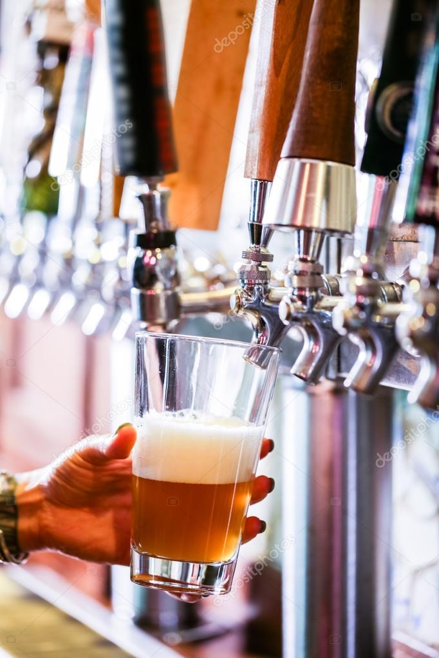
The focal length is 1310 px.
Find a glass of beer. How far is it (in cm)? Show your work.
Pixel: (194, 458)
Endpoints: (178, 592), (208, 339)
Size in the image = sqrt((208 - 178)**2 + (592 - 339)**2) = 255 px
Actual size ~ 14.9 cm
Depth = focal length * actual size / size in the image = 1310 * 14.9 / 255 = 76.5 cm
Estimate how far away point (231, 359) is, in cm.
76.2
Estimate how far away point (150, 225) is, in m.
0.89
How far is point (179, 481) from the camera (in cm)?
76.0
